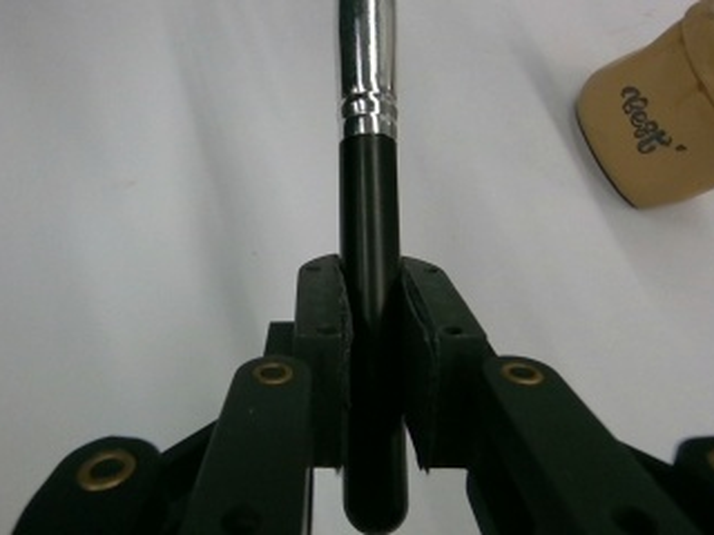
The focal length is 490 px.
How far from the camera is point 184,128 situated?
18.8 centimetres

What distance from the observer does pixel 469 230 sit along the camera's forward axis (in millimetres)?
217

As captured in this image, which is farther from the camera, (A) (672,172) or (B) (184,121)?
(A) (672,172)

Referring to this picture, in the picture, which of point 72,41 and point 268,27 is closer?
point 72,41

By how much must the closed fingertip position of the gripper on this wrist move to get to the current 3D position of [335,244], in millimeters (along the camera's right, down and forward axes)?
(-10, -16, 81)

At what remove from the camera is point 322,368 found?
6.7 centimetres

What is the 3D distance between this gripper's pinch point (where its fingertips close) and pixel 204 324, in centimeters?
7.7

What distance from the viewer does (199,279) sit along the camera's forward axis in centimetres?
17.0

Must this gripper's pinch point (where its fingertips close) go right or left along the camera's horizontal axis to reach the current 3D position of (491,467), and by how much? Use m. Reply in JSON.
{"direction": "right", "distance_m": 0.017}

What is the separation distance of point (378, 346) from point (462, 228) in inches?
5.69

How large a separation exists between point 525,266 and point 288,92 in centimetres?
13.0

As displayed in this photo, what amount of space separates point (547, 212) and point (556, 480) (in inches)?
8.01

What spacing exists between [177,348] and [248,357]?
24mm

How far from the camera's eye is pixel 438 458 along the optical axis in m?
0.07

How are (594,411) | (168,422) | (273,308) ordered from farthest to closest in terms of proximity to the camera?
1. (594,411)
2. (273,308)
3. (168,422)

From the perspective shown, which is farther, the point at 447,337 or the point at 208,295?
the point at 208,295

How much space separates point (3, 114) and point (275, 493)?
0.613ft

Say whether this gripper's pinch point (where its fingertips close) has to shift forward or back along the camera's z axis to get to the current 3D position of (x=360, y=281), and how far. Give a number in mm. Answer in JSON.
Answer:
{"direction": "back", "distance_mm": 28}

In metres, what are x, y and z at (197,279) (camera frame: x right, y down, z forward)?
(-0.057, 0.004, 0.170)

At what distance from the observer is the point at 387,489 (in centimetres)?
8.3

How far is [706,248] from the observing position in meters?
0.26

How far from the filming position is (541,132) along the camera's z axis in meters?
0.25

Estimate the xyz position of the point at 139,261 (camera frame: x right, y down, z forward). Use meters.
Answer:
(-0.076, -0.002, 0.165)

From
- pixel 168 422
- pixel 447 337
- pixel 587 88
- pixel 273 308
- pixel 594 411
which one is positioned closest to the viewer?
pixel 447 337

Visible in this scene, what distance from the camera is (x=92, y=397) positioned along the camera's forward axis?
0.480ft

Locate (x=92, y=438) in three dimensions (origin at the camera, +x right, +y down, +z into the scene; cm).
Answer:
(-8.1, 5.2, 14.3)

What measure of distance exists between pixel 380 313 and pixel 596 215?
201 mm
